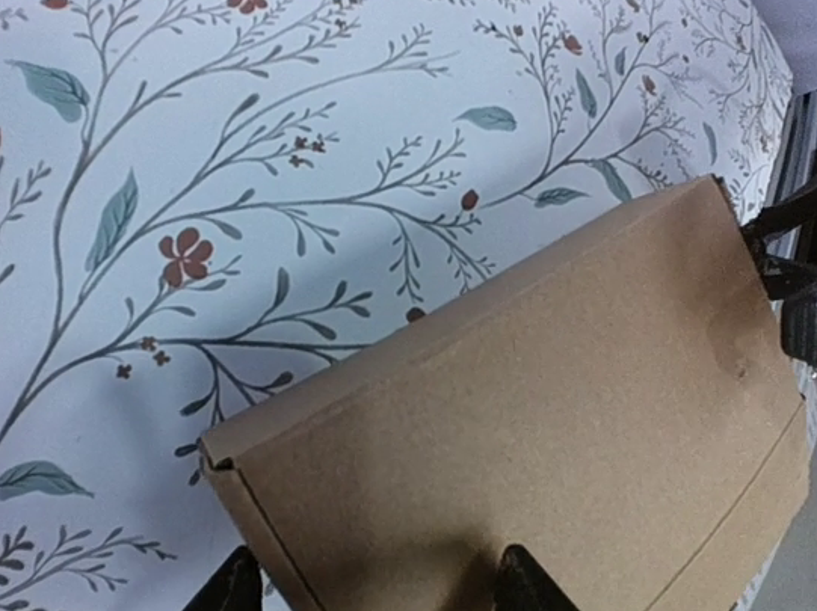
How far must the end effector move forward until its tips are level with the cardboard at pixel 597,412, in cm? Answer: Around 2.7 cm forward.
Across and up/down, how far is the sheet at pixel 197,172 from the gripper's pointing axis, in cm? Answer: You'd move 5.1 cm left and 6.5 cm up.
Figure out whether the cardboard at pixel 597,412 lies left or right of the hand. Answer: Right, no doubt.
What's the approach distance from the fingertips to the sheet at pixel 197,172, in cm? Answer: Estimated 7.4 cm.
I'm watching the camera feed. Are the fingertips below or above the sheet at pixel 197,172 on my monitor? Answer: The fingertips appear below the sheet at pixel 197,172 in the image.
